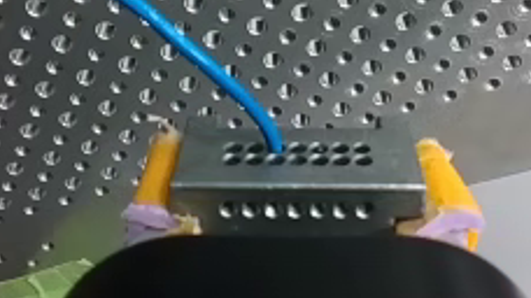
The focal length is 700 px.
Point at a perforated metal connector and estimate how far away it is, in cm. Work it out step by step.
Location: (336, 187)
Edge pixels: (178, 174), (422, 186)
Size in the image = sqrt((422 - 178)^2 + (186 - 174)^2) = 244 px
Actual size: about 4.0 cm
Depth = focal length * actual size / size in the image = 700 * 4.0 / 244 = 11.5 cm
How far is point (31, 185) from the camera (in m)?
0.353
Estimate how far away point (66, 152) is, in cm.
33.9
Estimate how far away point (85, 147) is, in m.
0.340
